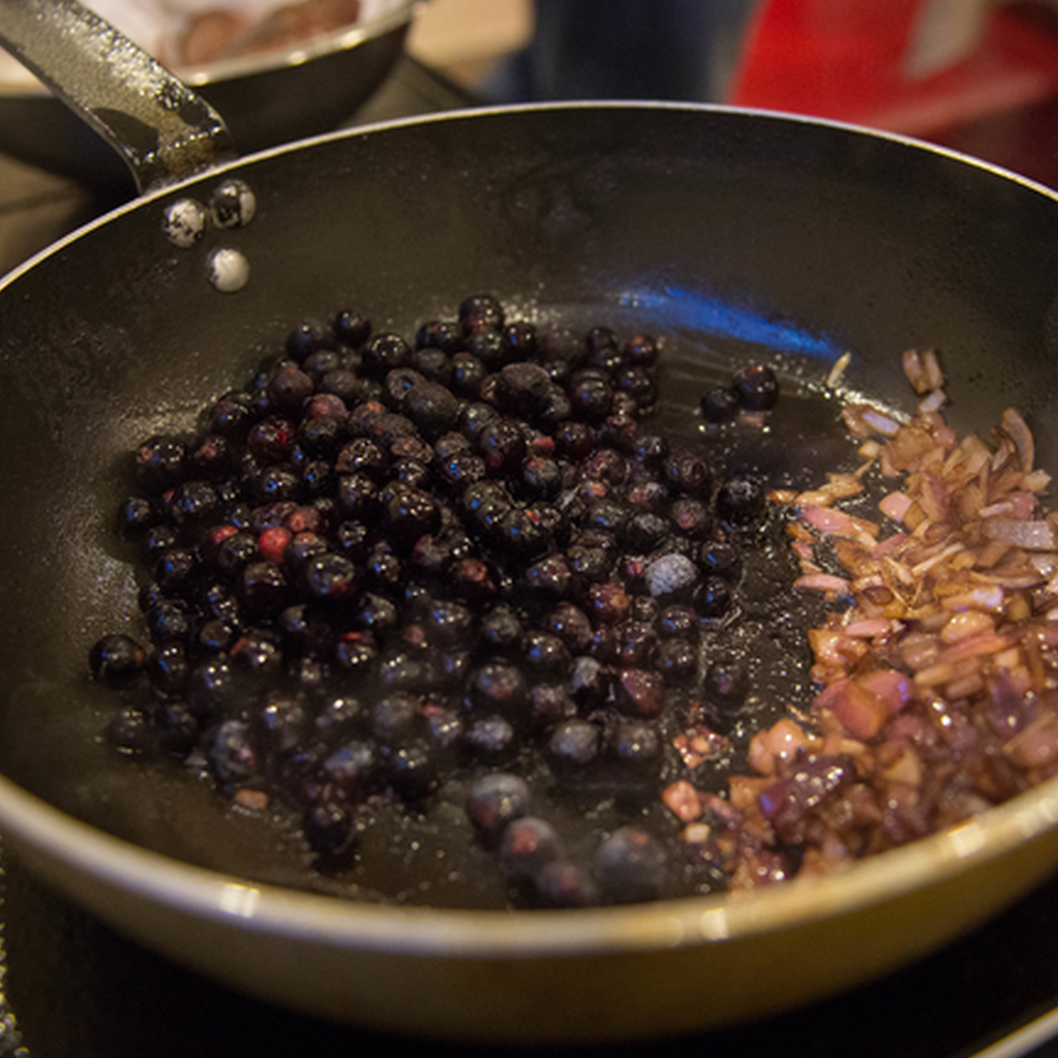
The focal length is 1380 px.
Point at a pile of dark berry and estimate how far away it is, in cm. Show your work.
Pixel: (434, 586)
Edges: (140, 591), (733, 586)
Size in pixels = √((733 - 140)² + (591 - 586)²) = 593 px
Real size ≈ 13.1 cm
Distance = focal length · real size / size in pixels = 1380 · 13.1 / 593 = 30.5 cm
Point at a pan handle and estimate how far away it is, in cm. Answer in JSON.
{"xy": [30, 20], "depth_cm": 33.3}
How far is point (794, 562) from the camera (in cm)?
31.6
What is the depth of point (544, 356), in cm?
37.0
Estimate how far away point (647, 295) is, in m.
0.396
